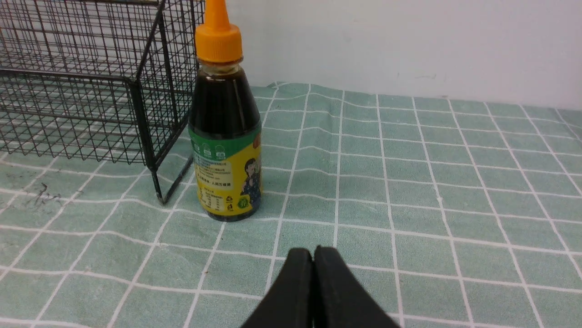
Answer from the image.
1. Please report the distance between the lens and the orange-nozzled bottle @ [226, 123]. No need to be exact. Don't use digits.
Thirty centimetres.
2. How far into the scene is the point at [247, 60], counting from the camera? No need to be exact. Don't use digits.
Fifty-six centimetres.
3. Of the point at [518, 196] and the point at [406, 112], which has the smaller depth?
The point at [518, 196].
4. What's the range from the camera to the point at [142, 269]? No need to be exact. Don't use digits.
Thirty-two centimetres.
